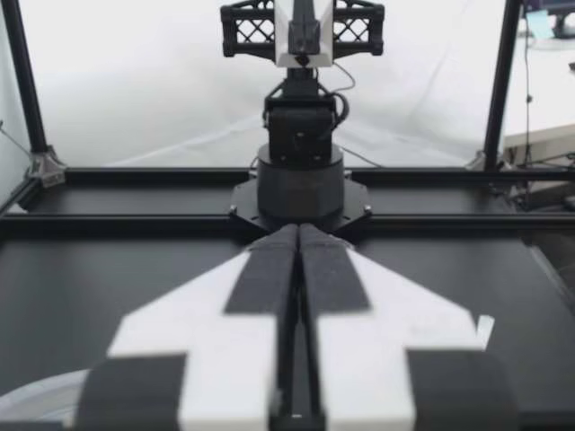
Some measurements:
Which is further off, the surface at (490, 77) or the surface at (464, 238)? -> the surface at (490, 77)
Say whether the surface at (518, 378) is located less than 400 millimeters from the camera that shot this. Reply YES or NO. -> NO
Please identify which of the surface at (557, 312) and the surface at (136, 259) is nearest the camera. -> the surface at (557, 312)
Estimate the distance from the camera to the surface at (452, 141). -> ~996 millimeters
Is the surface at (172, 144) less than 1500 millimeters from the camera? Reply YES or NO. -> YES
